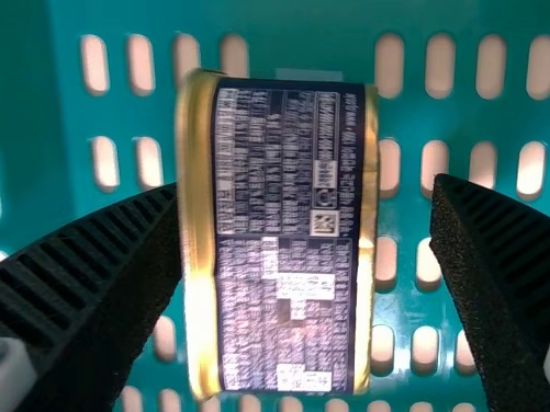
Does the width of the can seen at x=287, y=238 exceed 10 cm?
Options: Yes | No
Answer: No
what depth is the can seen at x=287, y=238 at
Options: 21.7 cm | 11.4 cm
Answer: 11.4 cm
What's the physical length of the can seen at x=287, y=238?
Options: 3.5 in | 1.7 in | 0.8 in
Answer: 3.5 in
